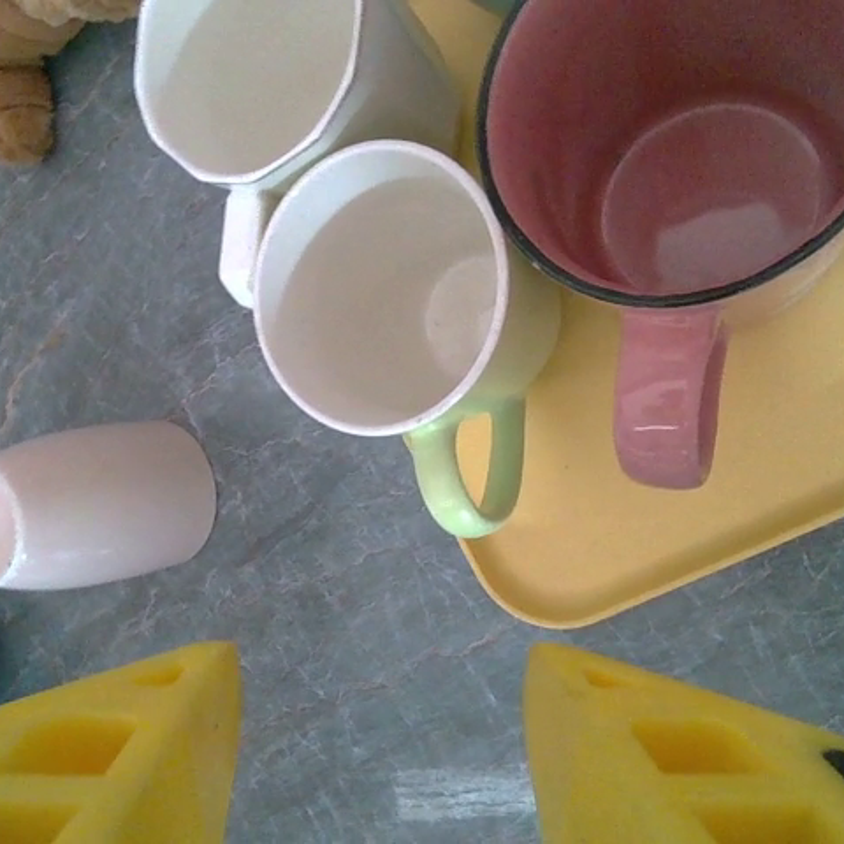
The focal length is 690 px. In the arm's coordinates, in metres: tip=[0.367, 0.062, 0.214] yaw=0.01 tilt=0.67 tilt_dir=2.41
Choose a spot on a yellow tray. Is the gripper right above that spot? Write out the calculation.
Yellow tray: at (829, 391)
Where the gripper would land: (640, 501)
Offset right in the picture ≈ 0.059 m
Offset up in the picture ≈ 0.041 m
Picture right, in the arm's axes = (cos(yaw), sin(yaw)) = (cos(0.01), sin(0.01)) = (1.000, 0.010)
Picture up, in the arm's axes = (-sin(yaw), cos(yaw)) = (-0.010, 1.000)
Move = offset right · picture right + offset up · picture up = 0.059 · (1.000, 0.010) + 0.041 · (-0.010, 1.000) = (0.059, 0.042) m
Goal = tip + move = (0.367, 0.062) + (0.059, 0.042) = (0.426, 0.104) m
Distance to move = √(0.059² + 0.042²) = 0.072 m
Lined up (within 0.02 m)? 0.072 ≥ 0.02, so no
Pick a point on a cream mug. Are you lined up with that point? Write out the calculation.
Cream mug: at (255, 88)
Where the gripper would land: (640, 501)
Offset right in the picture ≈ -0.107 m
Offset up in the picture ≈ 0.143 m
Picture right, in the arm's axes = (cos(yaw), sin(yaw)) = (cos(0.01), sin(0.01)) = (1.000, 0.010)
Picture up, in the arm's axes = (-sin(yaw), cos(yaw)) = (-0.010, 1.000)
Move = offset right · picture right + offset up · picture up = -0.107 · (1.000, 0.010) + 0.143 · (-0.010, 1.000) = (-0.108, 0.142) m
Goal = tip + move = (0.367, 0.062) + (-0.108, 0.142) = (0.259, 0.204) m
Distance to move = √((-0.108)² + 0.142²) = 0.178 m
Lined up (within 0.02 m)? 0.178 ≥ 0.02, so no
